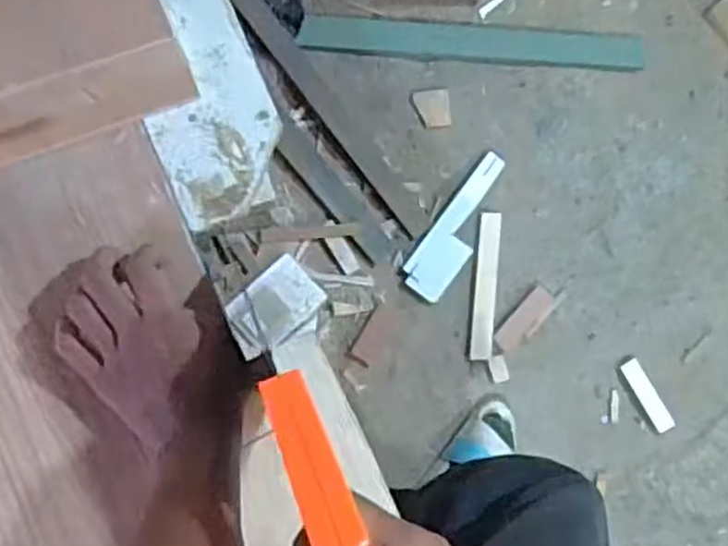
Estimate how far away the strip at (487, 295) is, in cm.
132.8
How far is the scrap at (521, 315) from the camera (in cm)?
133.3
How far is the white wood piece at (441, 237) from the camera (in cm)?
132.0
